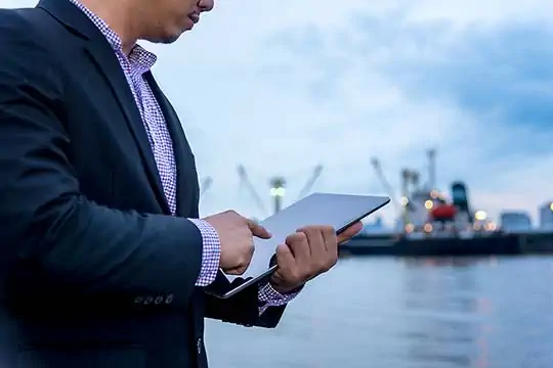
How far from the camera would you say the tablet is (feet)? Format: JSON
=> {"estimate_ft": 5.0}
How far does point [109, 72] lie from the point of view of this shot (feet)? Format: JSON
=> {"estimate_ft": 4.3}
Let me know the depth of point [27, 188]. Give it in feet. Format: JSON
=> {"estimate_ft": 3.9}
The tablet at [302, 218] to point [109, 72], how far (feet)? Format: JSON
=> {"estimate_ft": 1.0}
I'm wondering how far point [27, 188] is from point [223, 262]. Give it in feet. Format: JSON
=> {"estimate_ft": 0.8}
